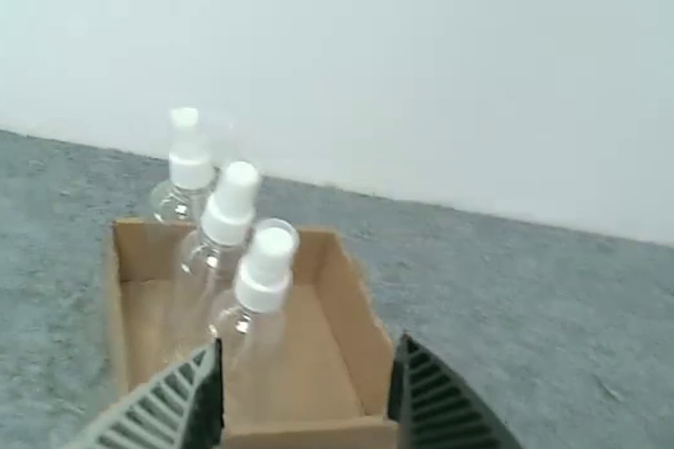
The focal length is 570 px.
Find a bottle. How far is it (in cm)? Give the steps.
Pixel: (247, 318)
Opposite edges: (210, 317), (283, 327)
Apparent size = sqrt((283 - 210)^2 + (327 - 317)^2) = 74 px
True size ≈ 3.9 cm
Distance = focal length * true size / apparent size = 570 * 3.9 / 74 = 30.0 cm
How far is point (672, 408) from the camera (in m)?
0.508
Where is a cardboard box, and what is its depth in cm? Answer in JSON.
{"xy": [335, 422], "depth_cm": 31.2}
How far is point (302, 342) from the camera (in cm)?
42.8
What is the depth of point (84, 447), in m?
0.092
